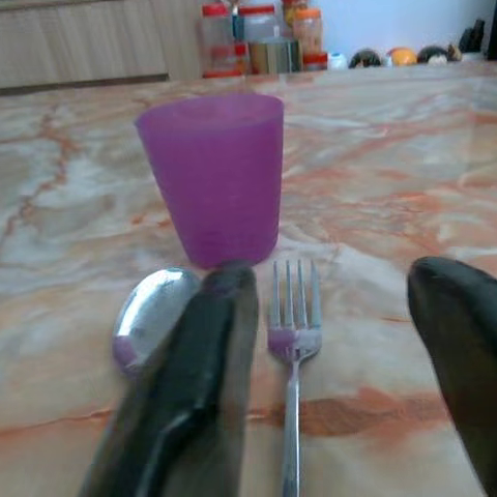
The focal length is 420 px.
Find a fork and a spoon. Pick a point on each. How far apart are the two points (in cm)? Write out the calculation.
Fork: pixel (293, 344), depth ≈ 17.4 cm
Spoon: pixel (155, 304), depth ≈ 17.5 cm
Gap in the image plane ≈ 6.0 cm
Depth gap = 17.5 - 17.4 = 0.1 cm
Distance = sqrt(gap in the image plane^2 + depth gap^2) = sqrt(6.0^2 + 0.1^2) = 6.0 cm
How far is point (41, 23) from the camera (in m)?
0.877
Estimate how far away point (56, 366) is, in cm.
17.7
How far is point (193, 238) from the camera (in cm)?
21.2
